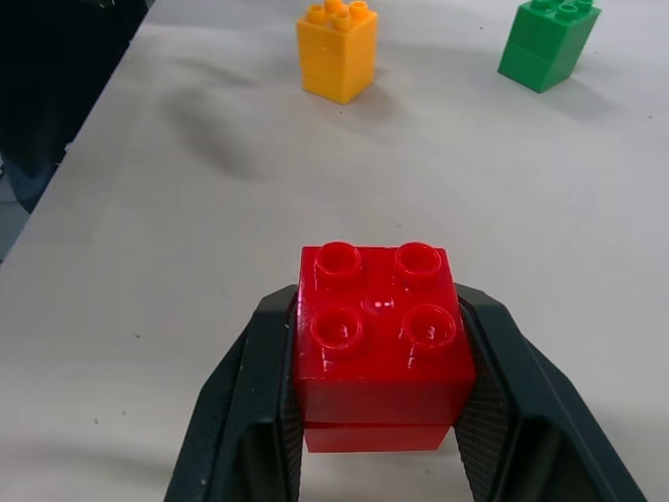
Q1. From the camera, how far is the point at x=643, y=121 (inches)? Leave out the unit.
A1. 8.2

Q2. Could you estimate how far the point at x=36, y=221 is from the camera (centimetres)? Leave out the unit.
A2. 16.4

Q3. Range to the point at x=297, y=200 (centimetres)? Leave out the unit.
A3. 16.9

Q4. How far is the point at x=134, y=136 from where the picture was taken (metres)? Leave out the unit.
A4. 0.196

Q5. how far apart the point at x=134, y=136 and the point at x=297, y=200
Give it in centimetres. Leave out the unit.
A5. 9.1

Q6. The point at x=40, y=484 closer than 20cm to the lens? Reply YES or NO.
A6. YES

